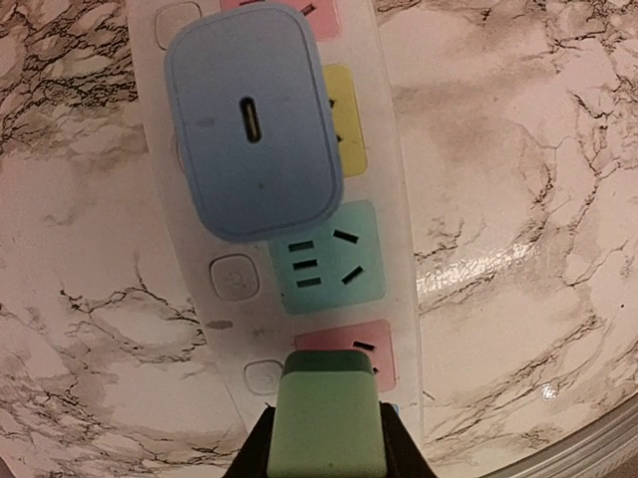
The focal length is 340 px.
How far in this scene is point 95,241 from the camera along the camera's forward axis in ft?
0.43

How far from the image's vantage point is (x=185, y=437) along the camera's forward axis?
0.17 m

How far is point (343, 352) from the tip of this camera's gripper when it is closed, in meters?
0.02

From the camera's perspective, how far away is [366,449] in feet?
0.21

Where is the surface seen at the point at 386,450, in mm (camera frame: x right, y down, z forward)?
(15, 49, 70)

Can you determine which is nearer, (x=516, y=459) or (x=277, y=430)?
(x=277, y=430)

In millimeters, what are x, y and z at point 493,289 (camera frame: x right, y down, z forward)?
(81, 21, 147)

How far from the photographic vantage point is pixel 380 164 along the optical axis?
98mm

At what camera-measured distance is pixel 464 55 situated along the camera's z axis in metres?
0.12

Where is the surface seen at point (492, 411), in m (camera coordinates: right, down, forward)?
(0.104, 0.102, 0.173)

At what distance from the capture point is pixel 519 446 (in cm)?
19.0

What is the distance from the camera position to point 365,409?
2.88 inches

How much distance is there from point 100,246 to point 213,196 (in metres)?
0.11

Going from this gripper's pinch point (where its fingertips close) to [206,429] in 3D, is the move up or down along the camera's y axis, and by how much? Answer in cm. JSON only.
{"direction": "down", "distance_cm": 5.2}

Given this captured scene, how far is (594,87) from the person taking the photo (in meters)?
0.12

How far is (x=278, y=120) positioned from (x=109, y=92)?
110 mm

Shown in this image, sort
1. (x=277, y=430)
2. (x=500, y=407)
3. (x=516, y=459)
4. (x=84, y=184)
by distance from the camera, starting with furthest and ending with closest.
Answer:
(x=516, y=459) → (x=500, y=407) → (x=84, y=184) → (x=277, y=430)

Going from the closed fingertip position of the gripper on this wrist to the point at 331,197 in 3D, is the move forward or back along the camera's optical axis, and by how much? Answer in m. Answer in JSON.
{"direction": "back", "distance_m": 0.034}

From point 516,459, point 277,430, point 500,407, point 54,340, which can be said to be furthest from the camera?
point 516,459

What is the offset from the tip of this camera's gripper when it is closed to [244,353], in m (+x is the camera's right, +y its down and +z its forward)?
(-0.030, -0.015, 0.022)

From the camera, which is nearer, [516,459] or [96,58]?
[96,58]

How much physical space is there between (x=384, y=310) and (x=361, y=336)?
0.49 inches

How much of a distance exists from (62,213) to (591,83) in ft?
0.87

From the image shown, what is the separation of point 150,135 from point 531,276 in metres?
0.17

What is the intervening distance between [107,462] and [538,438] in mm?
323

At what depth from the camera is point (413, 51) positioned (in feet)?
0.38

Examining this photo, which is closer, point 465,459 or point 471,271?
point 471,271
